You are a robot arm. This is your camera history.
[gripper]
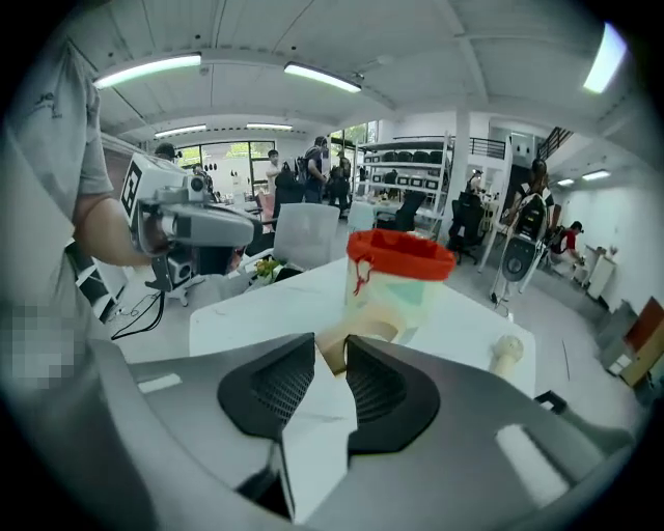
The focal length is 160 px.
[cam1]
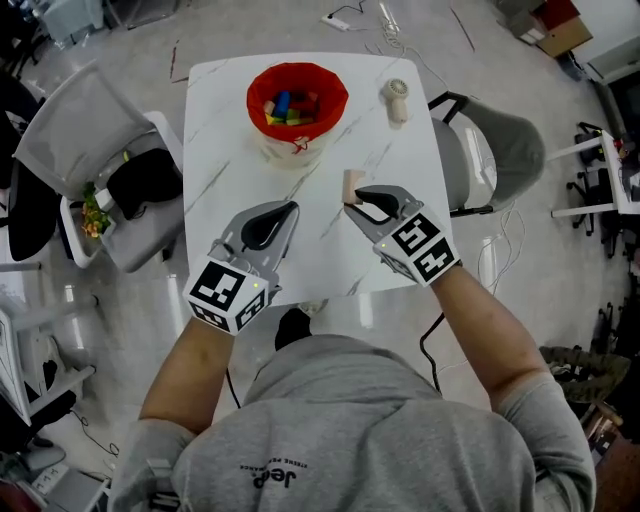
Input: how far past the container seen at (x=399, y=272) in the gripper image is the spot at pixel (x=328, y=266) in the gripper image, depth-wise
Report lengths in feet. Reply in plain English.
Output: Around 1.2 feet deeper.
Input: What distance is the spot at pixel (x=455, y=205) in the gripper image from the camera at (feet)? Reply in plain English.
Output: I'd estimate 6.5 feet.
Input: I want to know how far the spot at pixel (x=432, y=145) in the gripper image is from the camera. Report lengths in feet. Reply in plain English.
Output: 6.9 feet or so.
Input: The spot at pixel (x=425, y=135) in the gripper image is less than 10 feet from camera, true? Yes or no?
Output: no
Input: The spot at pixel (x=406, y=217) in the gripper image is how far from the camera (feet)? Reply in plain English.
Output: The camera is 6.6 feet from the spot at pixel (x=406, y=217) in the gripper image.
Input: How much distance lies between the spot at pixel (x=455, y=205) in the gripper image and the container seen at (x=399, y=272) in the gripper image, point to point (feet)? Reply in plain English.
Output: The distance is about 8.8 feet.
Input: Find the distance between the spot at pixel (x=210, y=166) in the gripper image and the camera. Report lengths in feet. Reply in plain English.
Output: 12.9 feet.
